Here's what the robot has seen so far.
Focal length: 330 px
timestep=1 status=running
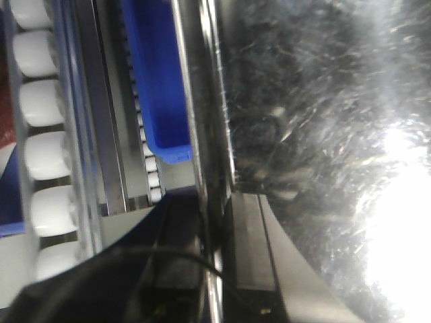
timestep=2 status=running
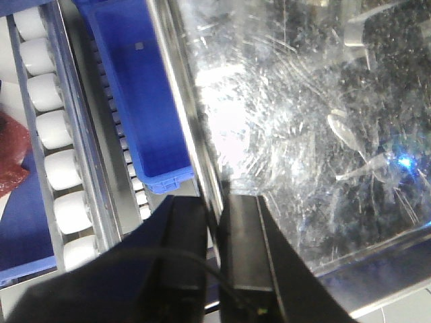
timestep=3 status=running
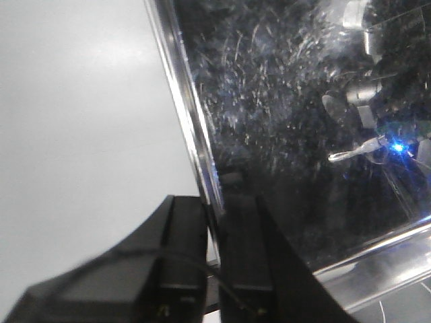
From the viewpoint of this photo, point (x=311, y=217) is 15.0 cm away.
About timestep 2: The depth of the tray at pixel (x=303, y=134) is 15.5 cm.
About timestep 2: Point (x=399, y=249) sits 17.0 cm from the camera.
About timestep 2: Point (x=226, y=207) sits 11.1 cm from the camera.
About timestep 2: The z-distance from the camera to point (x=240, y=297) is 7.4 cm.
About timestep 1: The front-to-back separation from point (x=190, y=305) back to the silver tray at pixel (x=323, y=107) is 7.8 cm.
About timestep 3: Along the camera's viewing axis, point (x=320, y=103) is 13.9 cm out.
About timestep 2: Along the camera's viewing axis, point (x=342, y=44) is 16.0 cm out.
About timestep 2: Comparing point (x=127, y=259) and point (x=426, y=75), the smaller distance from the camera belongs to point (x=127, y=259).
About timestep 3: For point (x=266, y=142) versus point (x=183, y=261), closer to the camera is point (x=183, y=261).
